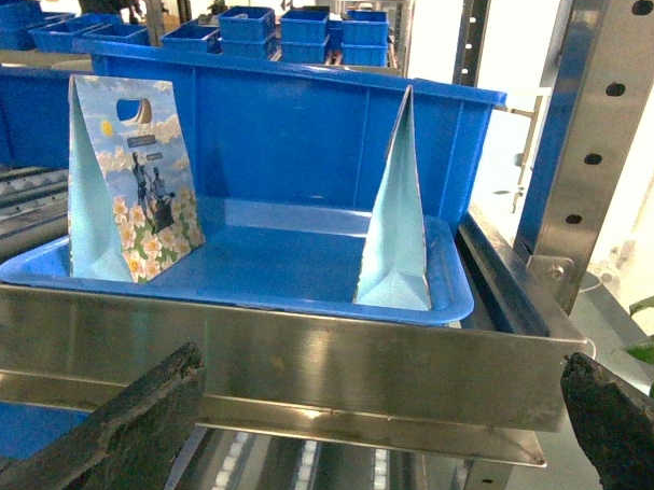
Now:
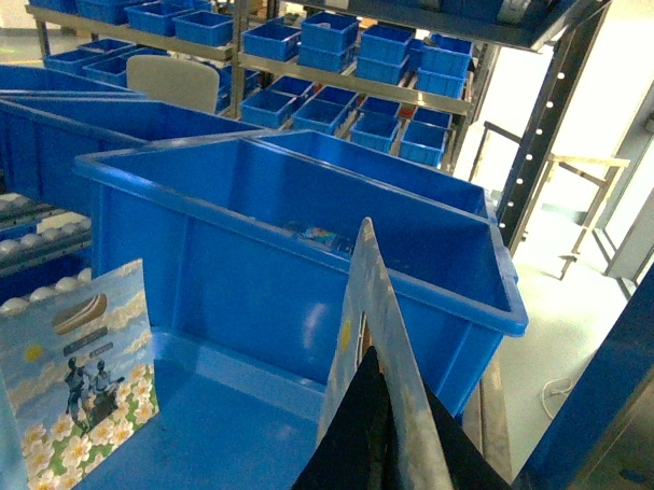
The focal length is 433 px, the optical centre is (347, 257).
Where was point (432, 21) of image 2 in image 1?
out of view
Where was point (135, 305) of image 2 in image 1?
[172, 126]
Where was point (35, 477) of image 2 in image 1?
[126, 251]
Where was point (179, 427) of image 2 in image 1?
[228, 249]
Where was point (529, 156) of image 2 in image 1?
[465, 48]
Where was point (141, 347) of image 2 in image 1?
[183, 169]
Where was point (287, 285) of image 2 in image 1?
[295, 115]
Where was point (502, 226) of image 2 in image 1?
hidden
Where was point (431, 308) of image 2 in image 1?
[424, 100]
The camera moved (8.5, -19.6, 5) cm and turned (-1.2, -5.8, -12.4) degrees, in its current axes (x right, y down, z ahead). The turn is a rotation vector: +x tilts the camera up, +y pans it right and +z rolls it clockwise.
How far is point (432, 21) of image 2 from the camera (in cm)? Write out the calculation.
In image 1: out of view, so can't triangulate
Depth ≈ 86.1 cm
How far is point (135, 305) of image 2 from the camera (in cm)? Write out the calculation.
In image 1: (172, 126)
Lens distortion: small
Without the rotation = (172, 126) rotated by (1.2, 5.8, 12.4) degrees = (252, 91)
Shift in y = 91 − 305 = -214 px
Pixels from centre = 91 − 257 = -166 px
Depth = (focal length × move down − pixels from centre × move ahead) ÷ shift = (433 × (-19.6) − (-166) × 5) ÷ (-214) = (-8486.8 − (-830)) ÷ (-214) = -7656.8 ÷ (-214) = 35.8 cm
